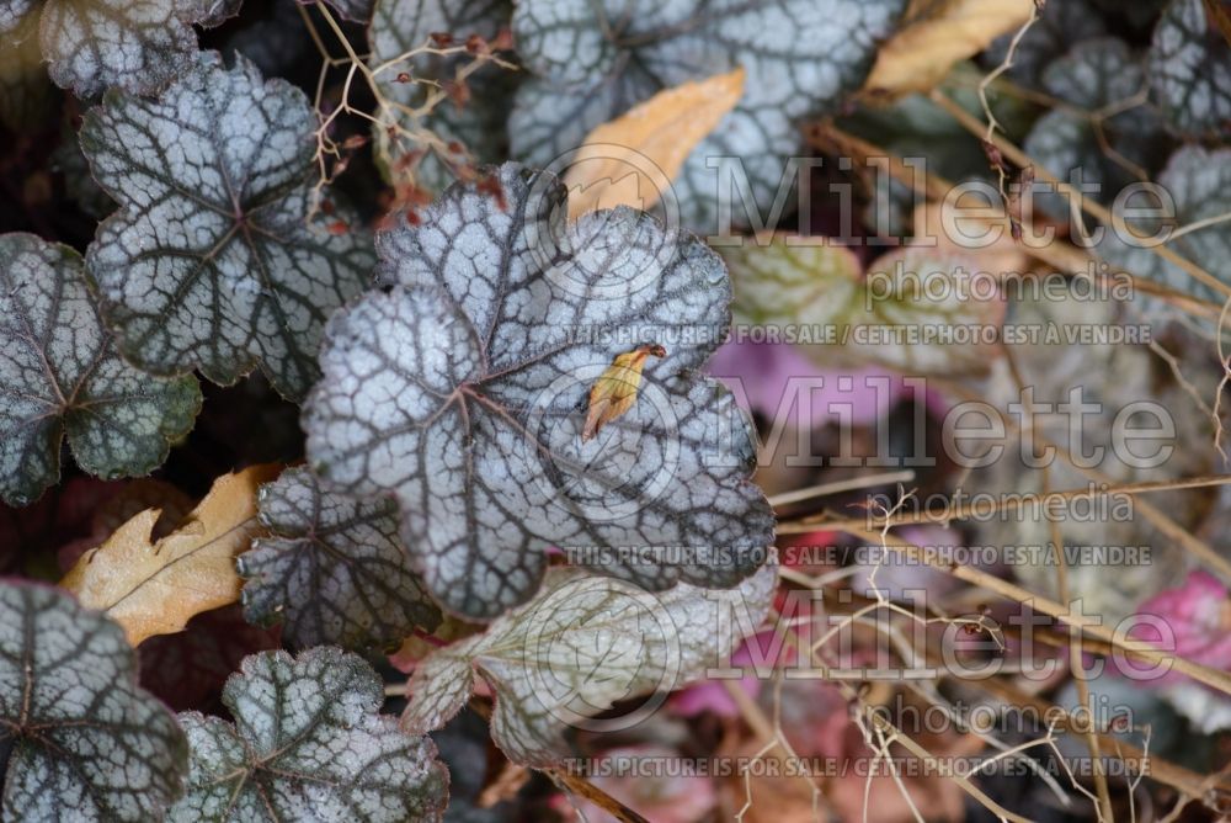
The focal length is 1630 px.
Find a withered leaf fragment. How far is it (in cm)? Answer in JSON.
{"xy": [617, 388], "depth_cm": 26.8}
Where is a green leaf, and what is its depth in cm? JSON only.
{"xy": [525, 389], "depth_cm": 27.0}
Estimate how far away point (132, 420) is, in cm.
27.6
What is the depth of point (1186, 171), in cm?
34.0
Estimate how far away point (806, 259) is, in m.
0.330
